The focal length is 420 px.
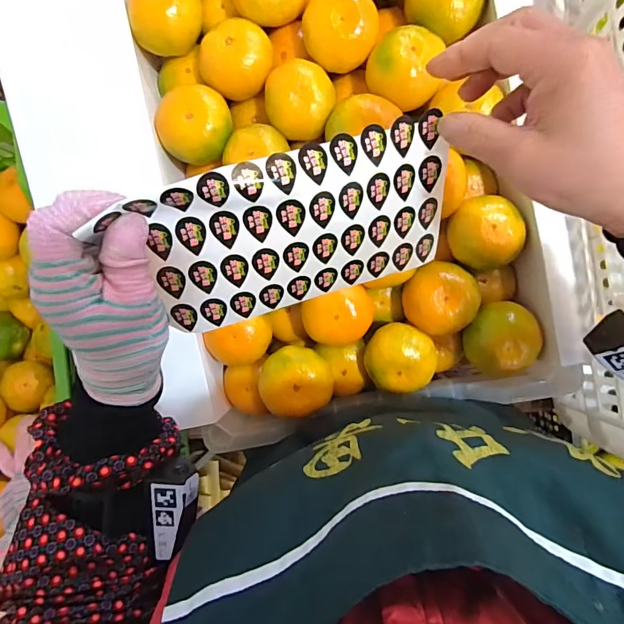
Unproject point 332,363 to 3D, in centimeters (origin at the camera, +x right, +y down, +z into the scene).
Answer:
(2.1, 5.2, 42.0)

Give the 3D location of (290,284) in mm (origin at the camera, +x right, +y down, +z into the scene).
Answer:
(-15, -19, 286)

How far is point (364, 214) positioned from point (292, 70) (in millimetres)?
192

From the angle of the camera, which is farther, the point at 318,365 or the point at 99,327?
the point at 318,365

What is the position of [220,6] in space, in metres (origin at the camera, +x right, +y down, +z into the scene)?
(-0.087, -0.290, 0.400)

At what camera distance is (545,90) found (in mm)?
210

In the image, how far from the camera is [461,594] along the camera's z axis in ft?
0.520

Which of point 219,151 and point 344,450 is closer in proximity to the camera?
point 344,450

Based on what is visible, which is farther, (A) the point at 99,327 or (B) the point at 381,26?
(B) the point at 381,26

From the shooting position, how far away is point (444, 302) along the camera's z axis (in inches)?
14.89

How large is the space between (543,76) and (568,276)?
0.213m

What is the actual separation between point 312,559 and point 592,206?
0.714ft

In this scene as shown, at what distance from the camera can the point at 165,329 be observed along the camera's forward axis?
25.8cm

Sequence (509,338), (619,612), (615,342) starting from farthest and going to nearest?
(509,338)
(615,342)
(619,612)

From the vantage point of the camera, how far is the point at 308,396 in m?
0.389

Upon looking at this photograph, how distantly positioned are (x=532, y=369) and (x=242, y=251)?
11.73 inches

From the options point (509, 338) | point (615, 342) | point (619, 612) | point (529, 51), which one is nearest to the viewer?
point (619, 612)

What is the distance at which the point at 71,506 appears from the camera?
0.888ft

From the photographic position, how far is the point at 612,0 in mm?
372

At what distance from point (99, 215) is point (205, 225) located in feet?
0.189

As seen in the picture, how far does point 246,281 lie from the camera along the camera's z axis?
0.893 feet

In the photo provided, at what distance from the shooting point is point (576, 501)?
206 millimetres

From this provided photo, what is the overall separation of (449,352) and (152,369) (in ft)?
0.942
